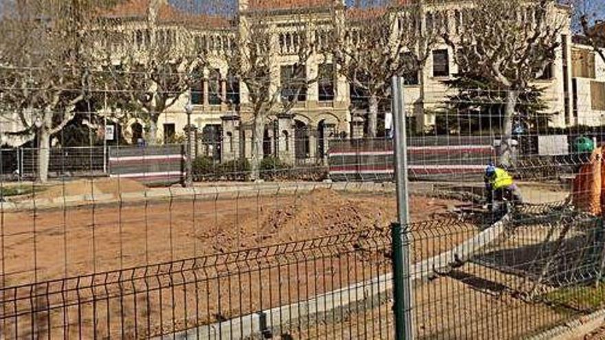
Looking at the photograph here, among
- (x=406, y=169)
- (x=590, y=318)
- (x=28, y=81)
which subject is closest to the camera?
(x=406, y=169)

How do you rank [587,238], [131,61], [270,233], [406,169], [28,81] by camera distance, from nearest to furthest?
[406,169] < [587,238] < [270,233] < [28,81] < [131,61]

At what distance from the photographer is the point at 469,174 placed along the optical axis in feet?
62.7

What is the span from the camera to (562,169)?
481 inches

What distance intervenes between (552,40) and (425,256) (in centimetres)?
2147

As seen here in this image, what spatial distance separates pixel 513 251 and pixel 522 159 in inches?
262

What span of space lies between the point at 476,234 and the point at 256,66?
82.8ft

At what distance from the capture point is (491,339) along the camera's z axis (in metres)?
6.09

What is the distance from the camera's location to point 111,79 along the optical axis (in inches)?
891

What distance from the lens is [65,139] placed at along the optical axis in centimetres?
3094

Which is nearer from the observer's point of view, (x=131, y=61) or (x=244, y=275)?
(x=244, y=275)

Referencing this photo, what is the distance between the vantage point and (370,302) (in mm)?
7148

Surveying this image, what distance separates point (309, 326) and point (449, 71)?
51.3 m

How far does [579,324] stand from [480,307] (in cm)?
91

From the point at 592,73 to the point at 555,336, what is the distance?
56.4 meters

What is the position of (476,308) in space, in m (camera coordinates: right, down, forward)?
(1.69, 1.34, 7.00)

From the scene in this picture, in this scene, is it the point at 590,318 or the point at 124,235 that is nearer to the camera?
the point at 590,318

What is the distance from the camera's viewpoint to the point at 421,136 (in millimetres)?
20734

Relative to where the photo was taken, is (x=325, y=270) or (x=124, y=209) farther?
(x=124, y=209)

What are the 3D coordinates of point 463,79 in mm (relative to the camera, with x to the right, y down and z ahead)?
(9135, -5142, 41000)

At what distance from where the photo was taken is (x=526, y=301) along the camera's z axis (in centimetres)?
723

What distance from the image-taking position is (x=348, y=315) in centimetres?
680

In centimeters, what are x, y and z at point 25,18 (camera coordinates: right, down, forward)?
(-1053, -578, 2753)
